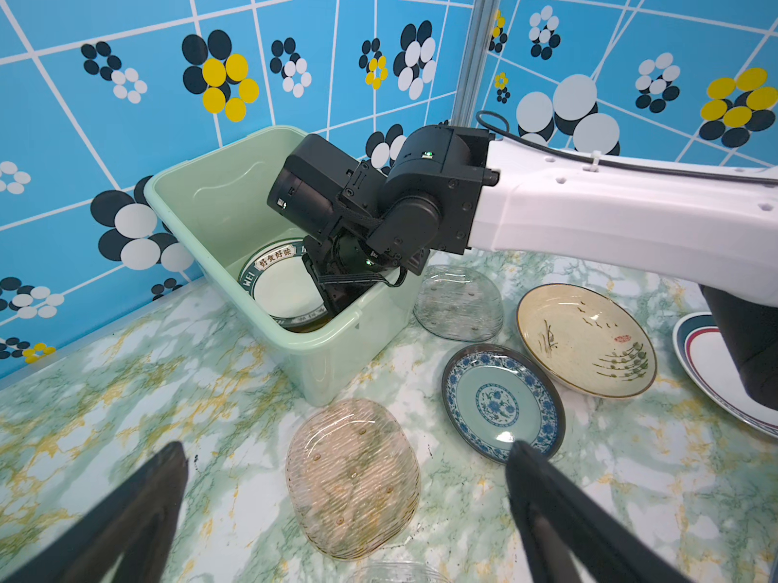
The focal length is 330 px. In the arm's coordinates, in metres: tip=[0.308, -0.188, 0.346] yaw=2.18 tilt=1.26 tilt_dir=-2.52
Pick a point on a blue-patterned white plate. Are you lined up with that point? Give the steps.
Blue-patterned white plate: at (504, 405)
Going straight down, the gripper lands at: (350, 576)
Gap right in the image ≈ 0.207 m
Gap up in the image ≈ 0.157 m
Image right, in the arm's axes = (cos(yaw), sin(yaw)) = (cos(2.18), sin(2.18)) = (-0.572, 0.820)
Image up, in the arm's axes = (-sin(yaw), cos(yaw)) = (-0.820, -0.572)
Move = gap right × image right + gap up × image up = 0.207 × (-0.572, 0.820) + 0.157 × (-0.820, -0.572) = (-0.247, 0.080) m
New position = tip + move = (0.308, -0.188) + (-0.247, 0.080) = (0.061, -0.108) m
Distance to move = √((-0.247)² + 0.080²) = 0.260 m
Lined up (within 0.02 m)? 0.260 ≥ 0.02, so no
